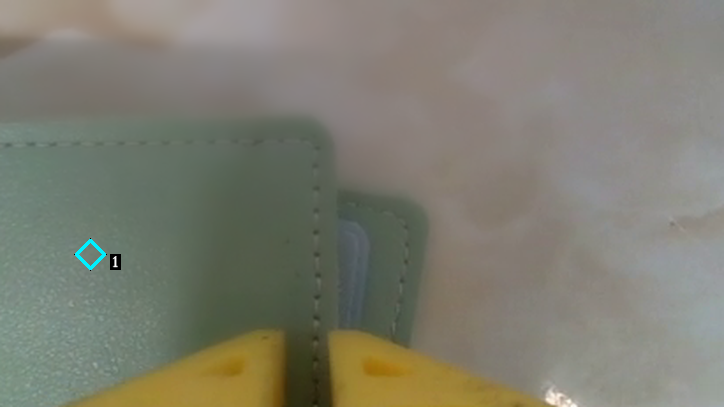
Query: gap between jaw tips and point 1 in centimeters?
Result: About 3.3 centimeters
